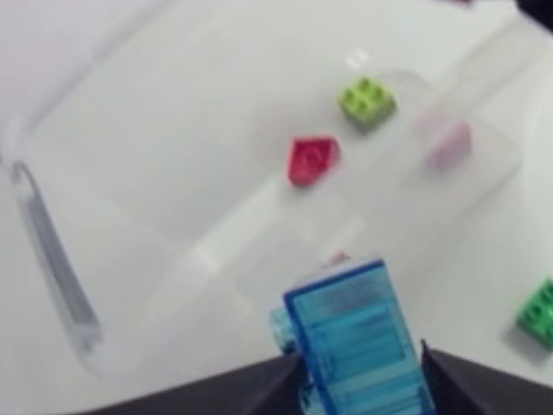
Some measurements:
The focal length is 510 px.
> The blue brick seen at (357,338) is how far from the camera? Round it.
10 cm
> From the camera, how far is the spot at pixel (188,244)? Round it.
39 cm
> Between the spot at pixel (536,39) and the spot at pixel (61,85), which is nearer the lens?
The spot at pixel (536,39)
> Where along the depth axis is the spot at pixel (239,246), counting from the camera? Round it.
37 cm
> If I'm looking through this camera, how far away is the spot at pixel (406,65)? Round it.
40 cm
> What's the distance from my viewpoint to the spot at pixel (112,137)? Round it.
49 cm
